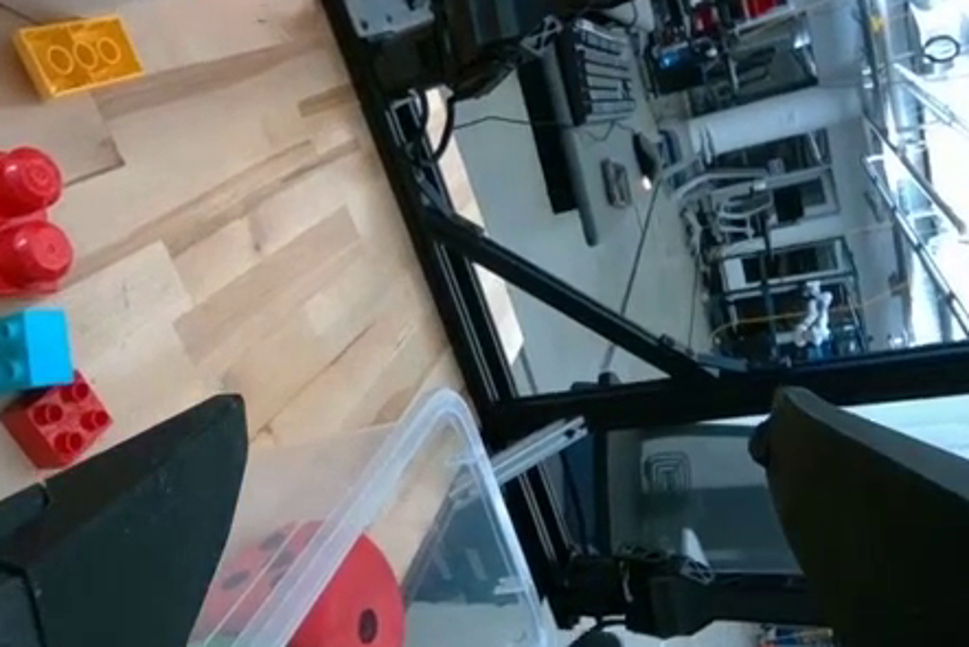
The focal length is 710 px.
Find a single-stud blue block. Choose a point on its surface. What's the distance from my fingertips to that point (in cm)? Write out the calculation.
Where the fingertips would meet: pixel (504, 420), depth ~ 11.0 cm
Single-stud blue block: pixel (25, 336), depth ~ 28.7 cm
Forward = object depth - fingertip depth = 28.7 - 11.0 = 17.7 cm
Right of the fingertips ~ -17.8 cm
Down from the fingertips ~ -0.3 cm
Distance = sqrt(forward**2 + right**2 + down**2) = sqrt(17.7**2 + (-17.8)**2 + (-0.3)**2) = 25.1 cm
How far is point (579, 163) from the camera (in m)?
1.035
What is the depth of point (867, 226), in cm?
463.6
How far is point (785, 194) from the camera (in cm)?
477.5
